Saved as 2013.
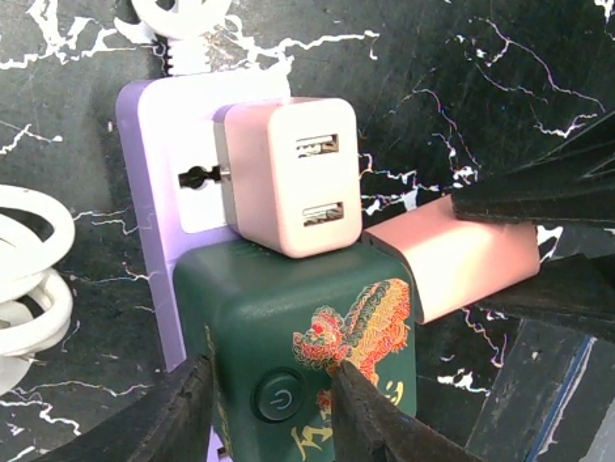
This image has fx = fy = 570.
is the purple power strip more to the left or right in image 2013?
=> Left
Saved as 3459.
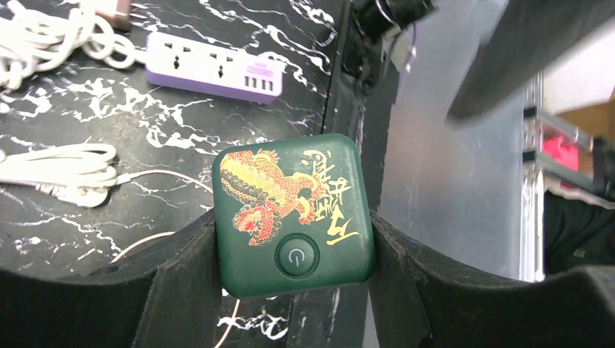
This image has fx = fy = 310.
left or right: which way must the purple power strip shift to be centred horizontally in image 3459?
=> Right
